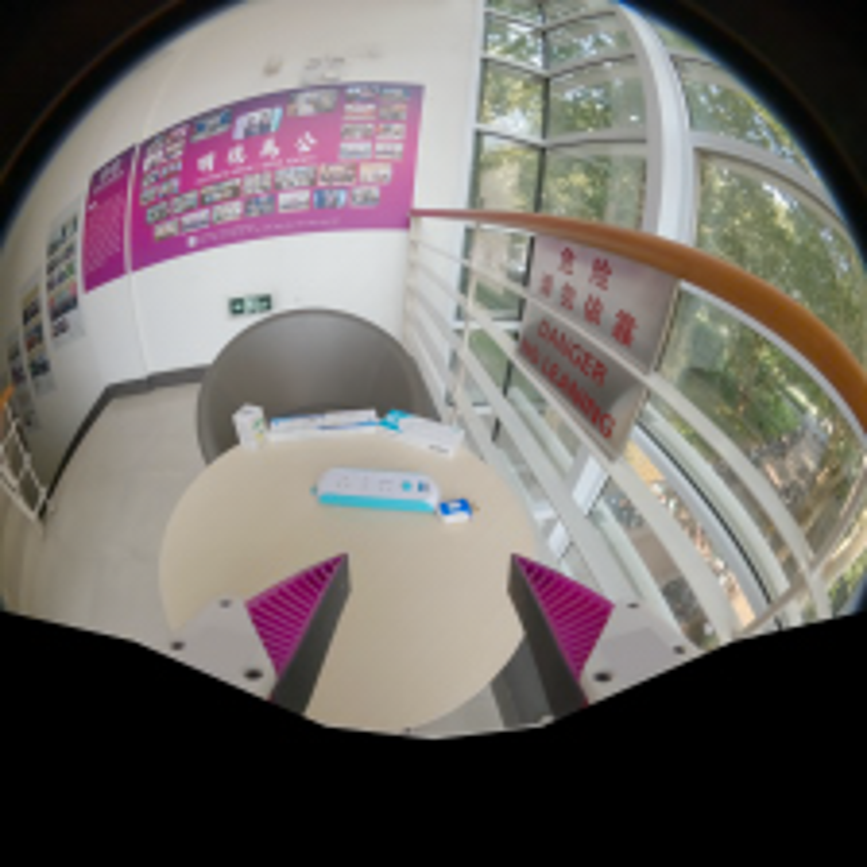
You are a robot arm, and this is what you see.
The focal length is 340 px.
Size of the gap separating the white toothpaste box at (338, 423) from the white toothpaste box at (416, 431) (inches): 0.4
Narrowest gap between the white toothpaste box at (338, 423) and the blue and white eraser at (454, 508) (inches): 8.8
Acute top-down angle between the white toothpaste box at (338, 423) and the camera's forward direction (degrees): 72
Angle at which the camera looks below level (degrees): 37
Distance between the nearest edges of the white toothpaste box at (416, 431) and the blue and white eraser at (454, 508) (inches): 5.0
